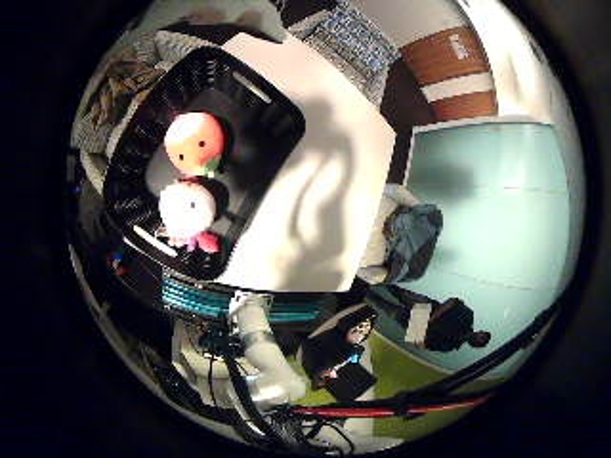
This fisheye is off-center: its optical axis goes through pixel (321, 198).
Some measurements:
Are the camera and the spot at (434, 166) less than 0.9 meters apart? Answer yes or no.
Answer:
no
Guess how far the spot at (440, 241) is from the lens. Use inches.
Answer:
About 59.8 inches.
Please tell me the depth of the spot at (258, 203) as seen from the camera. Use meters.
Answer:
About 0.217 meters from the camera.
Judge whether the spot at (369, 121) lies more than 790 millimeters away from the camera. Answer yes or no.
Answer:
no
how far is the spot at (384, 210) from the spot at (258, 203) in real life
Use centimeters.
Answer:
Looks like 115.5 centimeters.
